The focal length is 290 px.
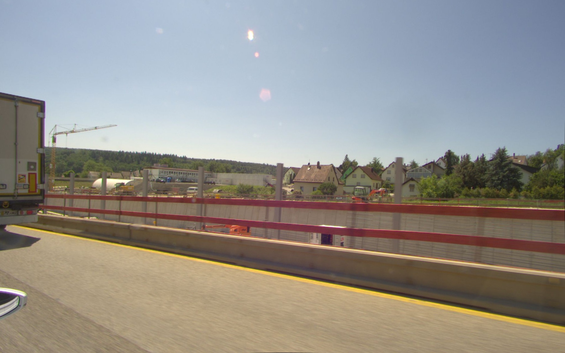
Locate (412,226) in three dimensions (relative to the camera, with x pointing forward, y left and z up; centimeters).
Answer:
(2939, -1319, -432)

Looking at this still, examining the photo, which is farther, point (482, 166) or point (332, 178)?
point (332, 178)

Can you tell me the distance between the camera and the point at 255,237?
129 ft

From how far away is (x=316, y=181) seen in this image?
2809 inches

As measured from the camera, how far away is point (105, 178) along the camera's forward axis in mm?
20797

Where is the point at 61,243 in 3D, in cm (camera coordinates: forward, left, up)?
(756, 578, -155)

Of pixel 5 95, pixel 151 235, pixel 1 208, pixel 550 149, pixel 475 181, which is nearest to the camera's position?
pixel 151 235

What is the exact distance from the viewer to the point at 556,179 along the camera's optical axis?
49781 mm

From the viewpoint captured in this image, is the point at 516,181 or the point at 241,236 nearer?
the point at 241,236

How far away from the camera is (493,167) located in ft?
197

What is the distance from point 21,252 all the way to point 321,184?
60.5 m

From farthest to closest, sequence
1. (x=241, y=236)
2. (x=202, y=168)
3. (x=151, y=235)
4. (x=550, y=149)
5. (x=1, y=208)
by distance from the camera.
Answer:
1. (x=550, y=149)
2. (x=241, y=236)
3. (x=202, y=168)
4. (x=1, y=208)
5. (x=151, y=235)

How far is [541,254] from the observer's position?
23.8 meters

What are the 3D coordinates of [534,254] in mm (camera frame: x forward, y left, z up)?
(24054, -20937, -5830)

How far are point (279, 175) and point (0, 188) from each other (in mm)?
8926

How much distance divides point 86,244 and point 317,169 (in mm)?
69286

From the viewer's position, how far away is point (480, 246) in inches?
1025

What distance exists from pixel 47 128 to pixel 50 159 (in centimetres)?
90

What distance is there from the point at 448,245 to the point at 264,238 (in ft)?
69.6

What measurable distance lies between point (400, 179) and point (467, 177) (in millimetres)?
64331

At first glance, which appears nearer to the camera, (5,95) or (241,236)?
(5,95)

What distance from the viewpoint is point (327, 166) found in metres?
74.2

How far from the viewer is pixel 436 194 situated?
4588 centimetres
